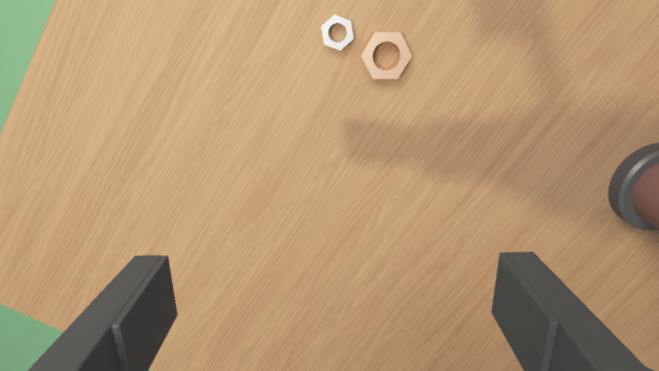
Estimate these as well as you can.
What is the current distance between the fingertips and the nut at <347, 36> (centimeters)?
~28.6 cm
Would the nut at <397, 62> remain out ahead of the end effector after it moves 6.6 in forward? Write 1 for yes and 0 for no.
1
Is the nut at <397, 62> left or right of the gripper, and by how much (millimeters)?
right 58 mm
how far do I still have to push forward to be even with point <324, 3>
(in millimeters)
~290 mm
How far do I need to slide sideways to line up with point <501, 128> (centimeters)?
right 16.6 cm
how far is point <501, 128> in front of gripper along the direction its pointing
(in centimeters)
~29.7 cm
